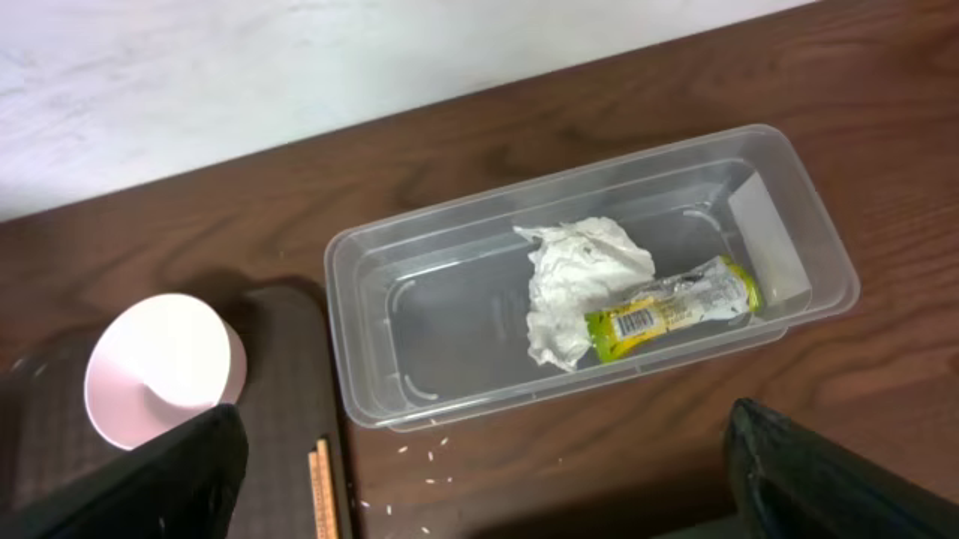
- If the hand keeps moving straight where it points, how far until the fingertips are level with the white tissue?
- 0.274 m
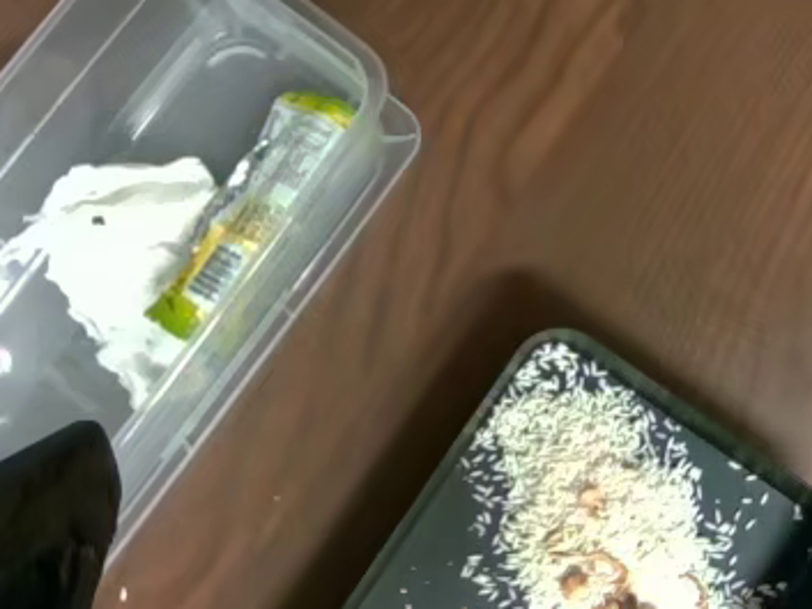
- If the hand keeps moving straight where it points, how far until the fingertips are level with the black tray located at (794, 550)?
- 0.190 m
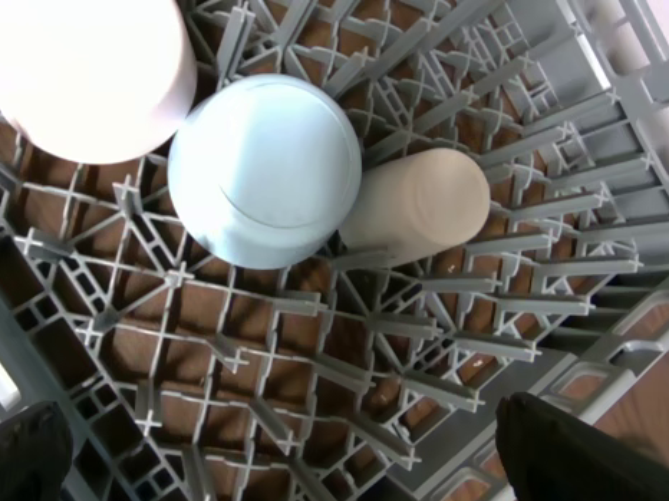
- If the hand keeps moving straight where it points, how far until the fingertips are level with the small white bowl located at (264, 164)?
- 0.178 m
